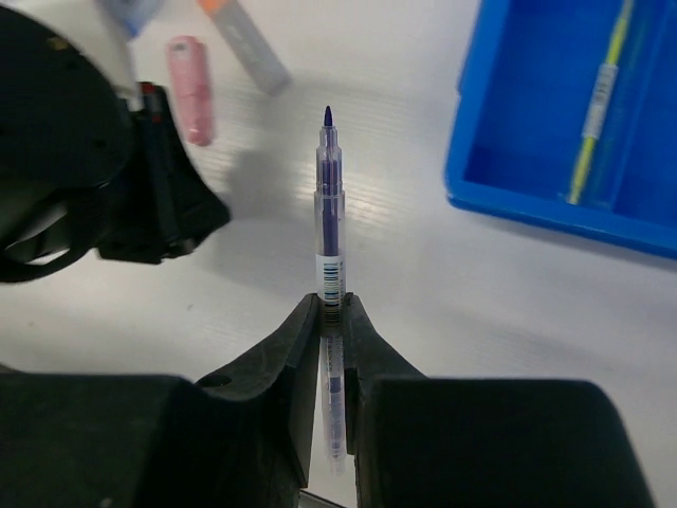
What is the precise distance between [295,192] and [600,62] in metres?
0.231

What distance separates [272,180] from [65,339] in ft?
0.773

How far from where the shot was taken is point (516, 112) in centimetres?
28.7

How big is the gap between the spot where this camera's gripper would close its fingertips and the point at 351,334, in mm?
47

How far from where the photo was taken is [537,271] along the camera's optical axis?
287 millimetres

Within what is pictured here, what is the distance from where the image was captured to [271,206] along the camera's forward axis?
32.4cm

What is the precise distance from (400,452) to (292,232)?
296mm

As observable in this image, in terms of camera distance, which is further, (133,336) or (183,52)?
(133,336)

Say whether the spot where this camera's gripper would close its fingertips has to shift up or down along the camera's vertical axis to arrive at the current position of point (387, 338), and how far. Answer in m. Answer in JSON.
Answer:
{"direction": "down", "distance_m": 0.045}

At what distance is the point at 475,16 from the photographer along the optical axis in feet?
0.966

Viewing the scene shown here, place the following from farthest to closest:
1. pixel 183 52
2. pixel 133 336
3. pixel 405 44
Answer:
pixel 133 336, pixel 183 52, pixel 405 44

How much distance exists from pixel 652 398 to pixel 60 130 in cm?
35.0

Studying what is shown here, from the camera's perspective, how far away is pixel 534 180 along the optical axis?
0.937 feet

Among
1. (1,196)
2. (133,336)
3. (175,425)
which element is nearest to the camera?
(175,425)

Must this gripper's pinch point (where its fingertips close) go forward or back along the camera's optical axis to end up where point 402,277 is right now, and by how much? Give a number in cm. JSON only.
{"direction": "forward", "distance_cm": 15.6}

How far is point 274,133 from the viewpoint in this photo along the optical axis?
32.4 centimetres

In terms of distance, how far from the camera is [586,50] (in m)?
0.279

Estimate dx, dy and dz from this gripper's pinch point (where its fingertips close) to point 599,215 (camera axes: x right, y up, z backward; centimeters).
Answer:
(13.0, 3.7, -5.5)

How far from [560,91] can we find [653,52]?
6.0 cm

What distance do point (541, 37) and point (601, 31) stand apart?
1.52 inches

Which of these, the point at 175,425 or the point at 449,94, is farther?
the point at 449,94

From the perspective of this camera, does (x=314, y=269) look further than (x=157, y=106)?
Yes

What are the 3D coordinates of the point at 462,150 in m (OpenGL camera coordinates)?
(0.060, 0.052, -0.217)

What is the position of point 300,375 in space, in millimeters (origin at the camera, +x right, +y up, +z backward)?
(-9, -23, -79)

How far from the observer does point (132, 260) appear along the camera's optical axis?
25.0cm

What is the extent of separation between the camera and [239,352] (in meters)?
0.331

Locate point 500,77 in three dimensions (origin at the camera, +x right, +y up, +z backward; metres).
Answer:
(0.107, 0.121, -0.288)
